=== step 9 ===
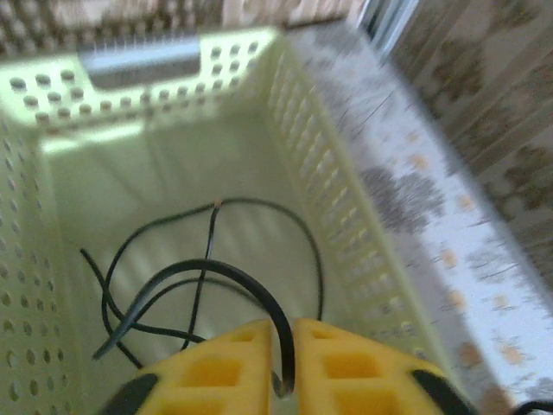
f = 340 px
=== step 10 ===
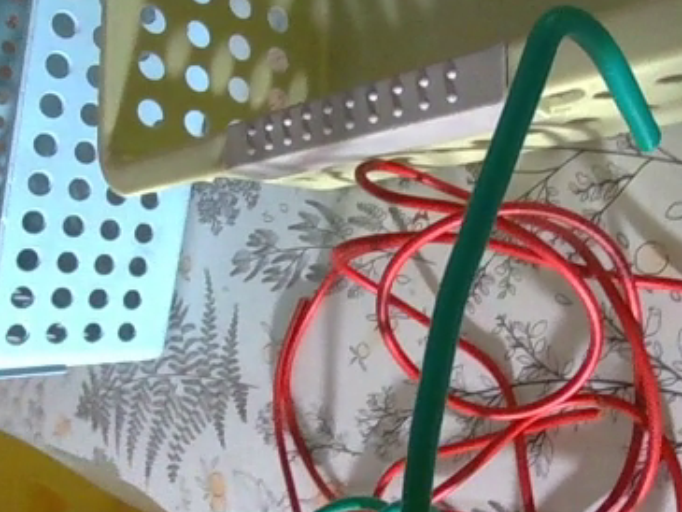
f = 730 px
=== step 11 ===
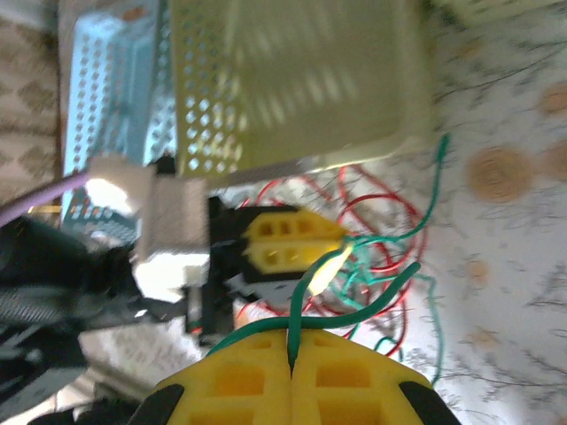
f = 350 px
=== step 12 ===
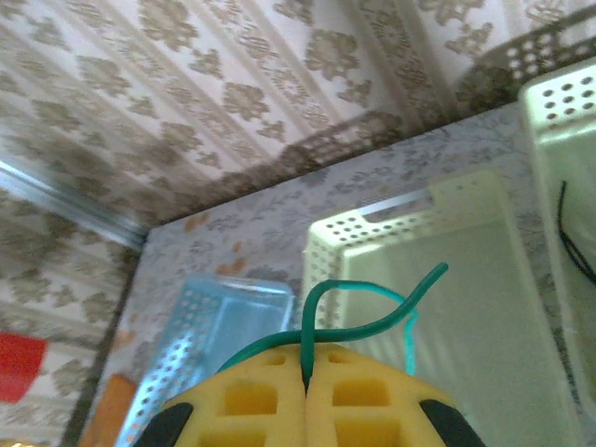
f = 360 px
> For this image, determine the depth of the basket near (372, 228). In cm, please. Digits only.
42.2
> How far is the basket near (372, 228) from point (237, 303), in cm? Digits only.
25.2
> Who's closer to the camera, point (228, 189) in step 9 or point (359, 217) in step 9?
point (359, 217) in step 9
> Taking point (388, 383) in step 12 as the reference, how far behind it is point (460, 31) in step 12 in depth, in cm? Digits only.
32.3
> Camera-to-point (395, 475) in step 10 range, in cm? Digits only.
24.0
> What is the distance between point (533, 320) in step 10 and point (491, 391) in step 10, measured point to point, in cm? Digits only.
2.6
